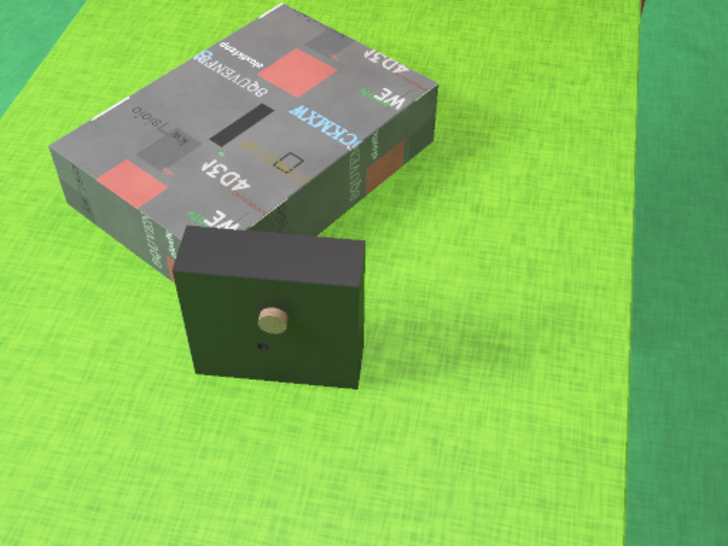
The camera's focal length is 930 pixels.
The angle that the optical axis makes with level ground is 49°.
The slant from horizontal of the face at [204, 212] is 0°.
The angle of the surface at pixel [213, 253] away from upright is 90°.
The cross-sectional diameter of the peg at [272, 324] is 0.7 inches.
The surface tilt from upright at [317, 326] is 0°.
